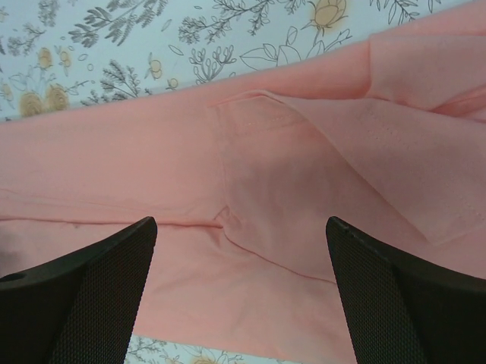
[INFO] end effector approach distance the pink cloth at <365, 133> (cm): 4.8
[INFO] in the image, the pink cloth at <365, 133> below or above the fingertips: above
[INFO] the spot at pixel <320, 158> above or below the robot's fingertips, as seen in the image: above
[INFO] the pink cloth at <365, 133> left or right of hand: right
